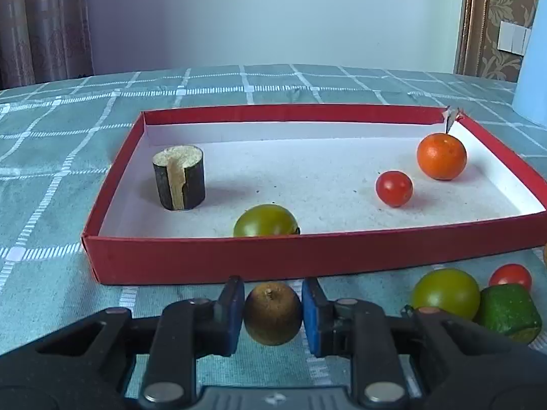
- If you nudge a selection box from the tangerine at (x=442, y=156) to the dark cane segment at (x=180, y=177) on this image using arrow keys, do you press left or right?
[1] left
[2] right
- [1] left
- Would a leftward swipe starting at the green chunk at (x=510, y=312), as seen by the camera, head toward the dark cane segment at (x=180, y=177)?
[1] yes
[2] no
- [1] yes
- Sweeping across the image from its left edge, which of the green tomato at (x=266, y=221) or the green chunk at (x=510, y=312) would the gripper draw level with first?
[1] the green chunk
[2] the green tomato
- [2] the green tomato
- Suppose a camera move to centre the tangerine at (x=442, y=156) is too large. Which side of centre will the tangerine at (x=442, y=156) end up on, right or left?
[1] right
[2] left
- [2] left
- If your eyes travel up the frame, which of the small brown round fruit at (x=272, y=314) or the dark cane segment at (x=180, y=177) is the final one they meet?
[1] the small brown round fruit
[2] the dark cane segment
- [2] the dark cane segment
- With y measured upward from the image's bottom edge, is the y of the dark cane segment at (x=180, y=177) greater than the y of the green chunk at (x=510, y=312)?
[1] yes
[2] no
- [1] yes
